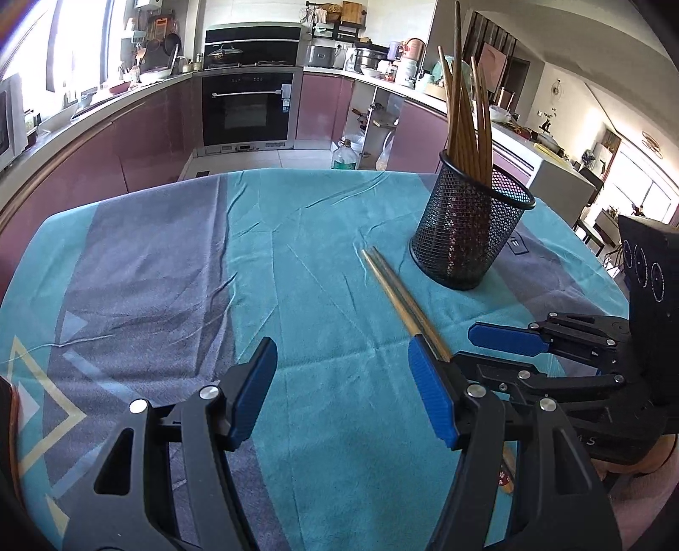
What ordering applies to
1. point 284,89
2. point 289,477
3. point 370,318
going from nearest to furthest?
1. point 289,477
2. point 370,318
3. point 284,89

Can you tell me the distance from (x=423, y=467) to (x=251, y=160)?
220.7 centimetres

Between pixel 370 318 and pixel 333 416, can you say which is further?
pixel 370 318

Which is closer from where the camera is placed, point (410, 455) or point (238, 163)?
point (410, 455)

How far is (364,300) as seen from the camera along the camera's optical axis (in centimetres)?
18.7

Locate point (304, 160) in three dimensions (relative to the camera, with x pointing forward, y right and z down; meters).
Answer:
(1.988, -0.313, -0.939)

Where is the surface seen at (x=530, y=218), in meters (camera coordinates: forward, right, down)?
(0.362, 0.330, -0.098)

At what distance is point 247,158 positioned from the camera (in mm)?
1900

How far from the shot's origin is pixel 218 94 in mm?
1525

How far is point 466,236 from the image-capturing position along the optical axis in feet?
0.592

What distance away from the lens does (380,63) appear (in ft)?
4.575

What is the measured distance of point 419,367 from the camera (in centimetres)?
10.0

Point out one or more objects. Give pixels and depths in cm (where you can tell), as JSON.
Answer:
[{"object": "water bottle", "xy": [345, 154]}, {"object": "oven", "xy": [248, 105], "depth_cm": 169.6}, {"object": "black mesh holder", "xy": [469, 235]}]

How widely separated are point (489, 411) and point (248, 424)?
77 millimetres

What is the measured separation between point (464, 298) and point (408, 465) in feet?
0.472

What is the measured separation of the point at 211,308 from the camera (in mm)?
157

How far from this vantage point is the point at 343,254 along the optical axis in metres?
0.217

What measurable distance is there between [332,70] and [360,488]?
2365 millimetres
